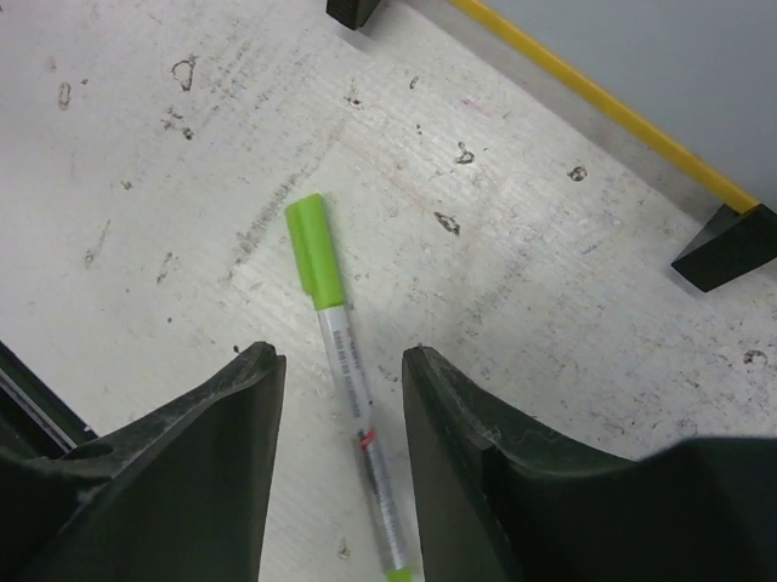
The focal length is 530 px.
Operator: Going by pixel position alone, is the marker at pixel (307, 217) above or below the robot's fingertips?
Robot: above
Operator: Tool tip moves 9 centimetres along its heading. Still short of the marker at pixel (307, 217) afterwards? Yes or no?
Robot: no
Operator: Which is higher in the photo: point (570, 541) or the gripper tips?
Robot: the gripper tips
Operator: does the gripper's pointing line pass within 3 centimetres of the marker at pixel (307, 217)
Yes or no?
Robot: yes
